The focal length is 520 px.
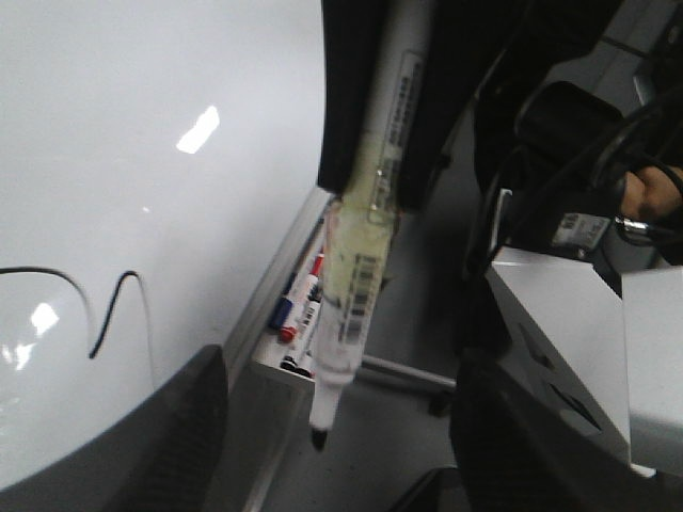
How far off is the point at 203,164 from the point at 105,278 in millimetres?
106

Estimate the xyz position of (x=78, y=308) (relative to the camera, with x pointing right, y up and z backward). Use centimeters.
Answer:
(-14.0, -3.9, -28.1)

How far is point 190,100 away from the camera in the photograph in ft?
1.213

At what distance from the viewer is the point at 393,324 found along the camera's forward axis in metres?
1.435

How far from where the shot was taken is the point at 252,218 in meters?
0.382

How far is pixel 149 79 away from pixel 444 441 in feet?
3.721

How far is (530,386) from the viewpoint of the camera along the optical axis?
0.584 meters

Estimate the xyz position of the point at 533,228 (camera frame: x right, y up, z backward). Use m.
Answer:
(0.181, 0.006, -0.502)

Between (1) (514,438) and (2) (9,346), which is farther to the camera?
(2) (9,346)

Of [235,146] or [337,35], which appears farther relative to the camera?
[235,146]

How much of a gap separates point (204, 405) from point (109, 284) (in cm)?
23.5

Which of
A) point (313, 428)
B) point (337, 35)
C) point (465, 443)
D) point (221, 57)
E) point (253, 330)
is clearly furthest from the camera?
point (221, 57)

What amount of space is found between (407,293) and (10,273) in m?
1.294

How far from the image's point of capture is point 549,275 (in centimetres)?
52.7

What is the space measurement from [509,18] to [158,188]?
266 mm

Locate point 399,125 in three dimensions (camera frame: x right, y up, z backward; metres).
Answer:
(0.013, 0.025, -0.122)

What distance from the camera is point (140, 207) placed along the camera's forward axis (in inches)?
12.65

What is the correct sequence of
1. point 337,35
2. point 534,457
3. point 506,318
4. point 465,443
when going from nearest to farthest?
point 534,457, point 465,443, point 337,35, point 506,318

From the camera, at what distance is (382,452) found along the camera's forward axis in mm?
1221

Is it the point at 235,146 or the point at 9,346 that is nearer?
the point at 9,346

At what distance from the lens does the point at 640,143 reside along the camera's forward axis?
40.9 cm

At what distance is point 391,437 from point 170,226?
1.055 m

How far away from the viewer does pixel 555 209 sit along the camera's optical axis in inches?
18.83
